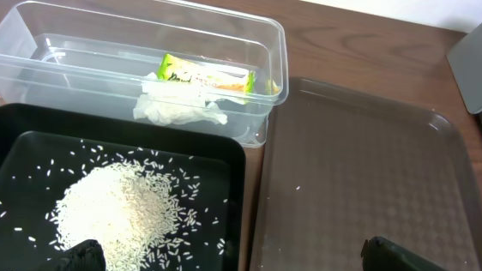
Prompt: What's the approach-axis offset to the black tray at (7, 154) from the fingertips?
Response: ~8.0 in

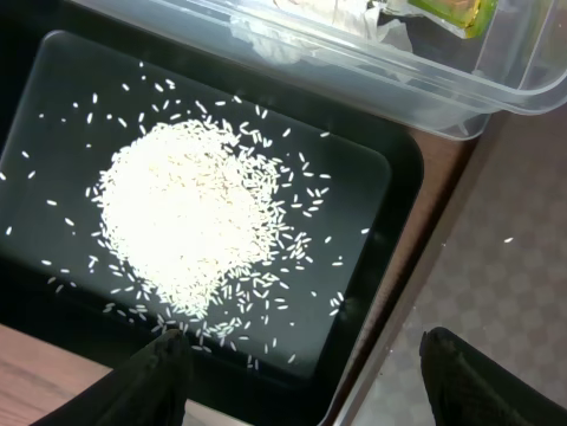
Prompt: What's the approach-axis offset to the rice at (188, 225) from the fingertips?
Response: ~6.0 in

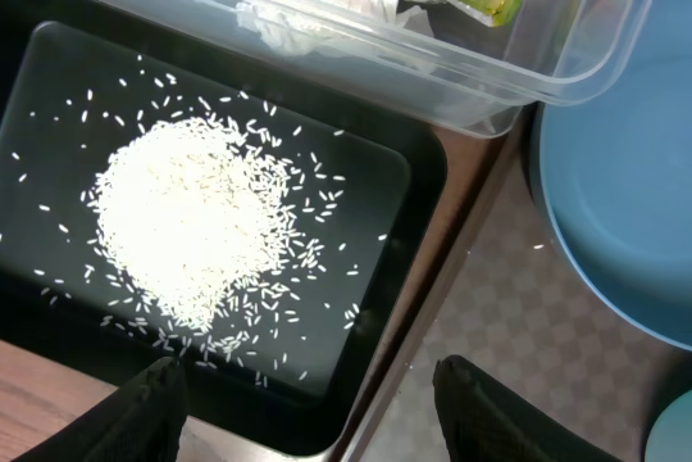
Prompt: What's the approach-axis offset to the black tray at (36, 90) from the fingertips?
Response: ~7.7 in

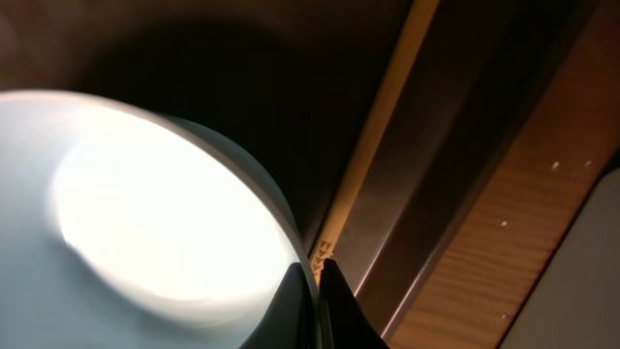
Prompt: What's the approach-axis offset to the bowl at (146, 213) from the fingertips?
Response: ~1.3 in

